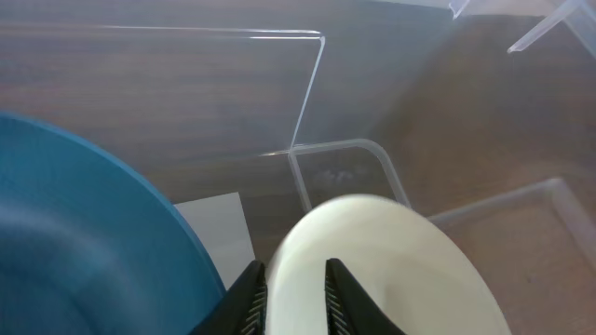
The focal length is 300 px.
Query: How far does the hand have to reach forward to get level with the blue bowl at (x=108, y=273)?
Result: 2.1 cm
Query: left or right for the blue bowl
Result: Left
